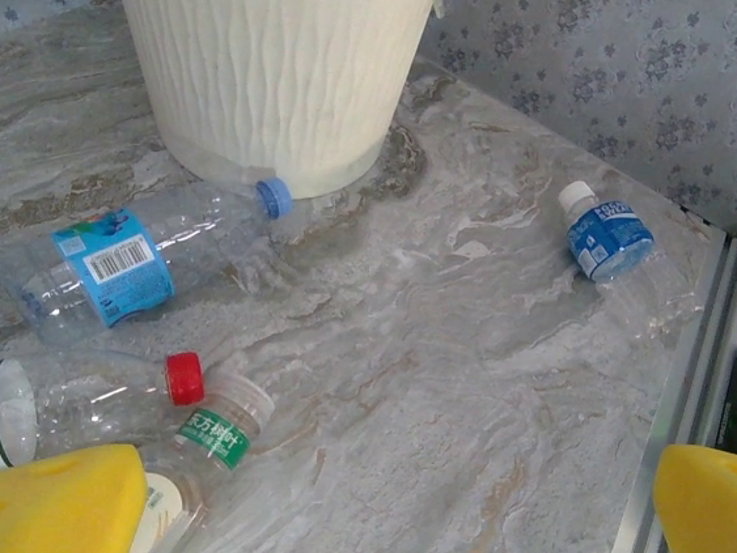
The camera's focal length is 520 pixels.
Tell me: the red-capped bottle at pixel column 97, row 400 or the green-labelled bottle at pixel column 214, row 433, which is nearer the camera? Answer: the green-labelled bottle
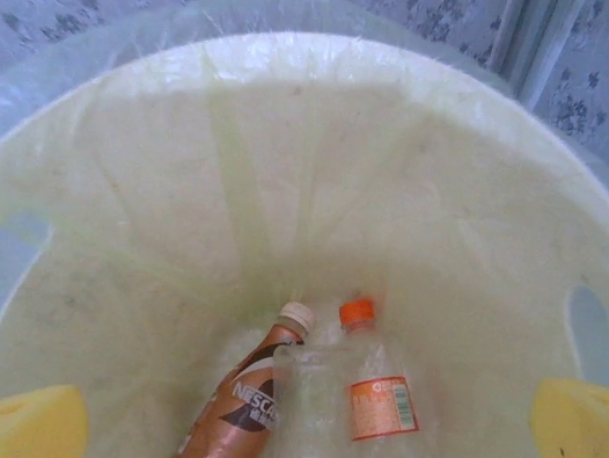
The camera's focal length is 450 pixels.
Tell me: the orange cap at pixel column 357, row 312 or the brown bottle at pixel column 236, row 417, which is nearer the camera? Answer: the brown bottle
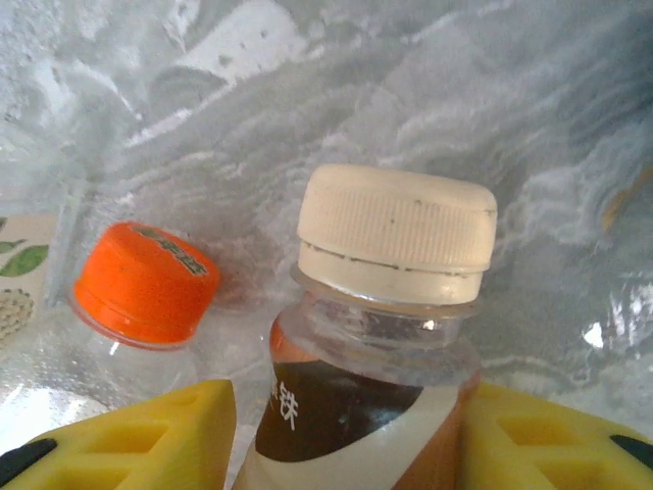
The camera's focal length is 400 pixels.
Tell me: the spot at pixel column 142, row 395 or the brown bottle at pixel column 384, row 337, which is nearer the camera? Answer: the brown bottle at pixel column 384, row 337
